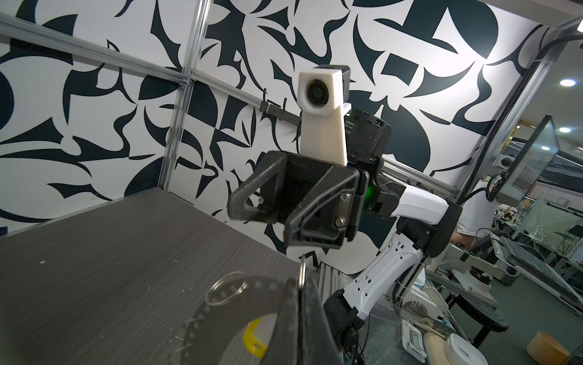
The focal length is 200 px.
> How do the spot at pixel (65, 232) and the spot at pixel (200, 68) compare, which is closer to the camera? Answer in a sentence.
That would be the spot at pixel (65, 232).
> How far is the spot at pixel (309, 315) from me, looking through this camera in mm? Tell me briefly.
Somewhere near 70 mm.
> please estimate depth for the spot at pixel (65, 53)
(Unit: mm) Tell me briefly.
About 451 mm from the camera.
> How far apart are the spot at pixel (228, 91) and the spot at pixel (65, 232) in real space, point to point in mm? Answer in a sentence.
It comes to 577 mm.
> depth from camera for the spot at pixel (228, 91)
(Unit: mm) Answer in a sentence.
Its depth is about 737 mm.
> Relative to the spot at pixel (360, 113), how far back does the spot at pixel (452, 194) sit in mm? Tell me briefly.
Roughly 416 mm farther from the camera.
